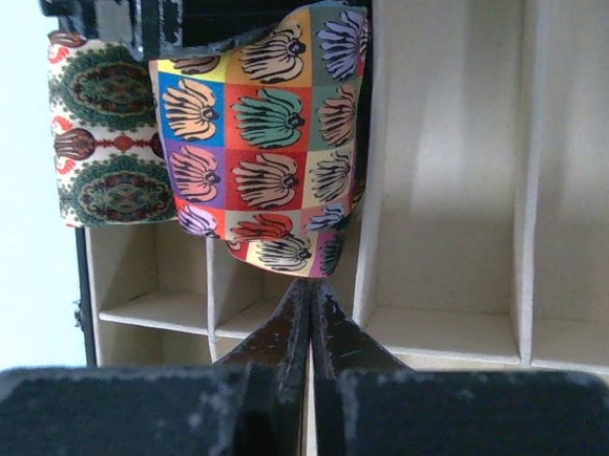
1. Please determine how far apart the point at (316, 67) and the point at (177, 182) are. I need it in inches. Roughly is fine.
Around 2 inches
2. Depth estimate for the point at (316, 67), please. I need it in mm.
Around 133 millimeters
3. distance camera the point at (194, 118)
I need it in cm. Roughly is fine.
Around 13 centimeters
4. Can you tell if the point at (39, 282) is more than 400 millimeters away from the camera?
No
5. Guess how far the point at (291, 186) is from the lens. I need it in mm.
Around 145 millimeters
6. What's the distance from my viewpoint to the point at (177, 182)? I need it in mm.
Around 145 millimeters
